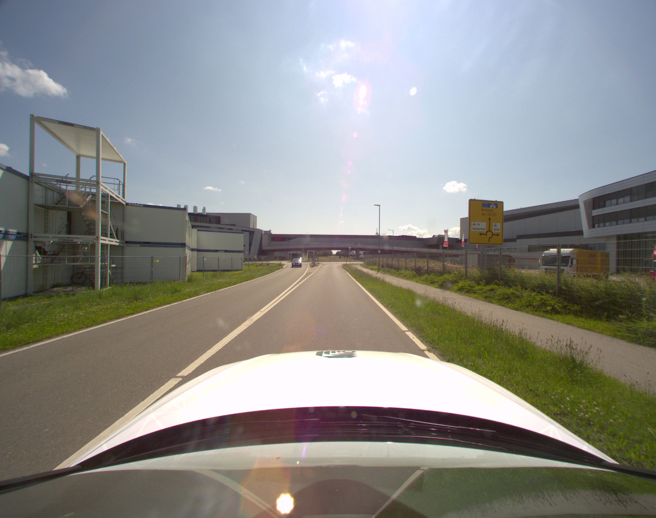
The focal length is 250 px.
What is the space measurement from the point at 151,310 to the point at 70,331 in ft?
6.84

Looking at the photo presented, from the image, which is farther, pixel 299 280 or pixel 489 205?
pixel 299 280

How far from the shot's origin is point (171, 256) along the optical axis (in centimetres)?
1826

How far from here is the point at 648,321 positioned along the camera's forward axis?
14.9 ft

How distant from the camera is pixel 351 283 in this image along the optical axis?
14.4 metres

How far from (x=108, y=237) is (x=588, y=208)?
8443 cm

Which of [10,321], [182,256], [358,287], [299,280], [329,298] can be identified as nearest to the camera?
[10,321]

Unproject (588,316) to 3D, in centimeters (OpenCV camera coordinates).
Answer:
(621, 142, 596)

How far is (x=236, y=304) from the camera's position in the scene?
8203 millimetres

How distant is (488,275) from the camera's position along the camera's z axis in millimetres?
10818

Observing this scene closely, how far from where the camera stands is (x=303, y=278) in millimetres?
18585

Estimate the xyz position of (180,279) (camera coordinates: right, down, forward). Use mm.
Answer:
(-9307, 1310, 15040)

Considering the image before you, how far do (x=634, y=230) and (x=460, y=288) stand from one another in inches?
2450

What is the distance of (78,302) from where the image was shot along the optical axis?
880 cm

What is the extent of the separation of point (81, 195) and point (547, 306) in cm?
2291

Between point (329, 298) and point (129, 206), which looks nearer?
point (329, 298)

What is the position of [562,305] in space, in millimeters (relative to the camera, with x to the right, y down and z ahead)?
(6508, 1347, 6957)

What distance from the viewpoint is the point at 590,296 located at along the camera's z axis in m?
6.60

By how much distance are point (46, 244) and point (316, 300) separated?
1481 centimetres

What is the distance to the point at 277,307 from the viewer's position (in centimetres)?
766

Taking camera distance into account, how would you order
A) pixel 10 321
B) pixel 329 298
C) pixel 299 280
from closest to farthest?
pixel 10 321 → pixel 329 298 → pixel 299 280

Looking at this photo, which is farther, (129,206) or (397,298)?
(129,206)

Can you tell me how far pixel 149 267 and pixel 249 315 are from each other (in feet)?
51.1
